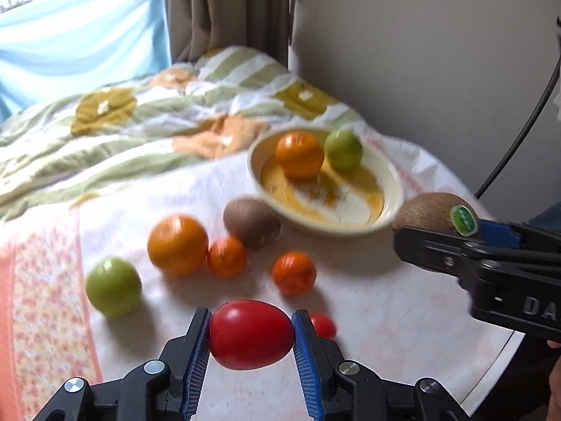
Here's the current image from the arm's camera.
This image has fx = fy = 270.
[request] Is the plain kiwi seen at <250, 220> narrow enough for the robot's fingers, which open to 1 inch?
[A] Yes [B] No
[reply] [B]
[request] quick one: does the green fruit seen at <114, 286> move right or left to get to the plain kiwi?
[A] left [B] right
[reply] [B]
[request] Moving the green fruit seen at <114, 286> so it sits at the red tomato seen at <250, 333>: farther from the camera, or closer to the camera?
[A] closer [B] farther
[reply] [A]
[request] Where is the red tomato seen at <250, 333> relative to the green fruit seen at <114, 286> in the image, left or right?
[A] right [B] left
[reply] [A]
